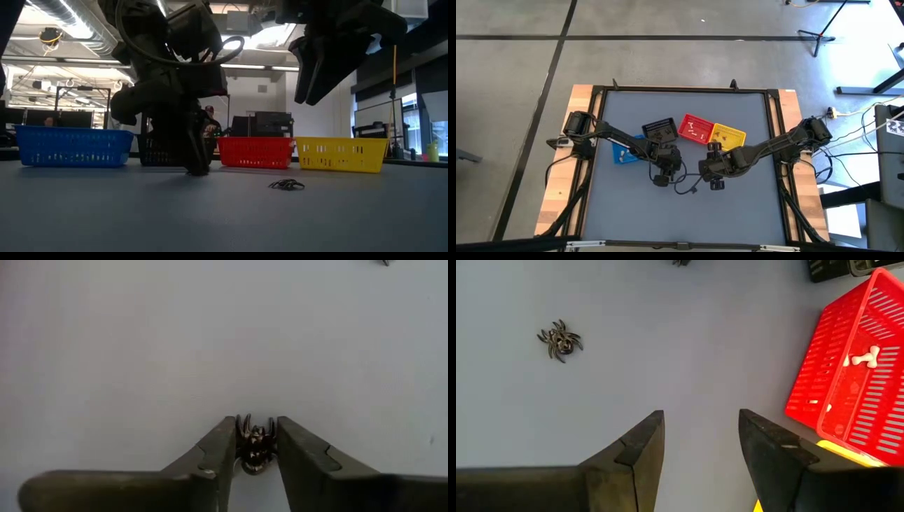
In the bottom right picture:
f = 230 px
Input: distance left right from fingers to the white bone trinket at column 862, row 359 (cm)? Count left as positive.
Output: -19.2
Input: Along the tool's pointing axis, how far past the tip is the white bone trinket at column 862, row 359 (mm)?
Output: 149
